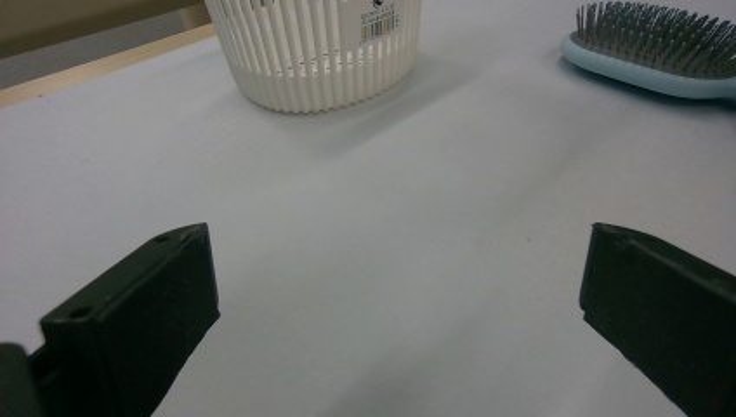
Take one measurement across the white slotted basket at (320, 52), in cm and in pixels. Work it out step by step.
True span ≈ 13.5 cm
Edge pixels: (226, 56), (415, 56)
Span in the image = 415 - 226 = 189 px
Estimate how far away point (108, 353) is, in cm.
5.8
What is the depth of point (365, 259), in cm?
18.3
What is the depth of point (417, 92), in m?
0.29
